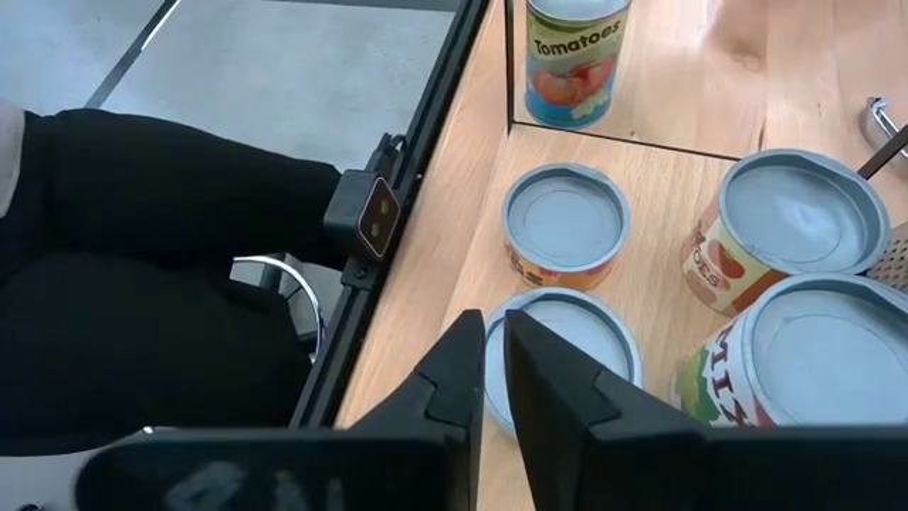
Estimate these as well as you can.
Query: From the camera's view, does putting your hand on the left side of the white-topped can @ (802,366) and pushing move the white-topped can @ (802,366) toward the blue-topped can @ (575,27)?
(1) no (2) yes
Result: (1)
Query: Putting the white-topped can @ (802,366) into the spot the blue-topped can @ (575,27) currently occupies means moving it which way in the image, left or right?
(1) right (2) left
Result: (2)
